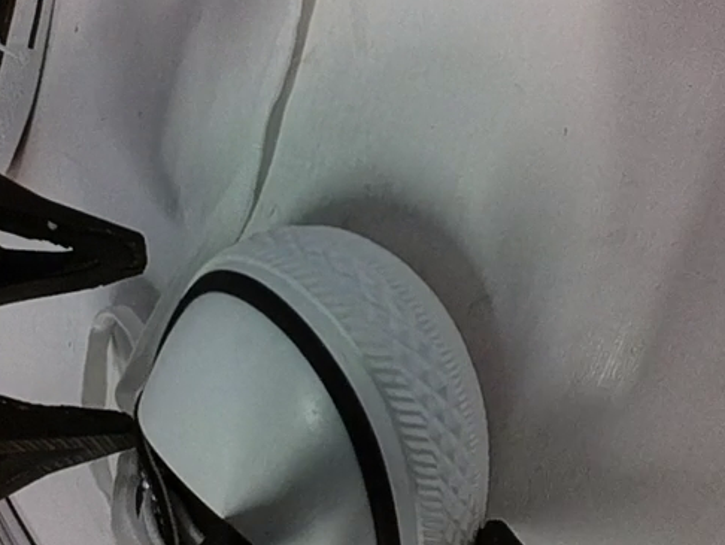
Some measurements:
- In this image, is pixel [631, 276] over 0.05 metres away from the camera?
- Yes.
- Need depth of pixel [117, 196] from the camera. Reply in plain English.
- The depth of pixel [117, 196] is 0.177 metres.
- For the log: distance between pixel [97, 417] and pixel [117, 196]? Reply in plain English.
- The distance from pixel [97, 417] to pixel [117, 196] is 0.099 metres.
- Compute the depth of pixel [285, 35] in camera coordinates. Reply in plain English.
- In camera coordinates, pixel [285, 35] has a depth of 0.128 metres.
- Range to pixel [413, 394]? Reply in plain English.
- Measured from the camera, pixel [413, 394] is 0.078 metres away.
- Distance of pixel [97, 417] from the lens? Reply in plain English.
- Pixel [97, 417] has a depth from the camera of 0.106 metres.
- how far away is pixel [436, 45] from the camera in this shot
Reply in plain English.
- Pixel [436, 45] has a depth from the camera of 0.103 metres.
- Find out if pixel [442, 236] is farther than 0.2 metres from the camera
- No.
